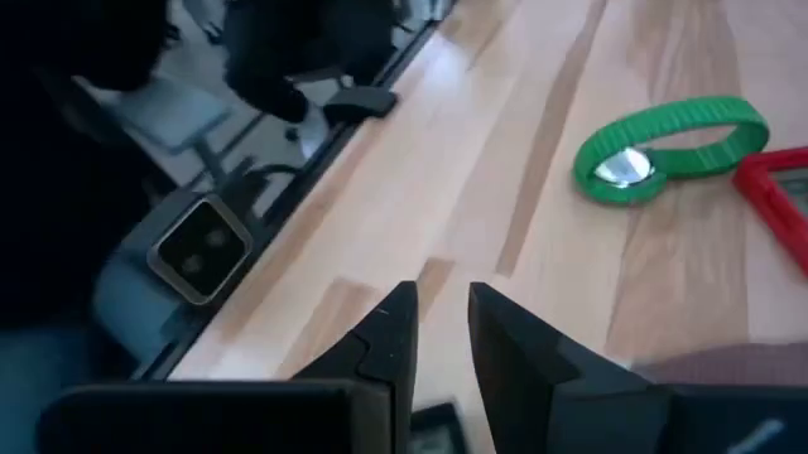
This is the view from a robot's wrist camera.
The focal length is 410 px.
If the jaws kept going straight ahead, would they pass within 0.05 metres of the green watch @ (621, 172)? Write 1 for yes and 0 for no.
0
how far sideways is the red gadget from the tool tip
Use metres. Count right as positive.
0.154
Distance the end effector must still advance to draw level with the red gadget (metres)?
0.084
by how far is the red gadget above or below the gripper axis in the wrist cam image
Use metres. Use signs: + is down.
-0.015
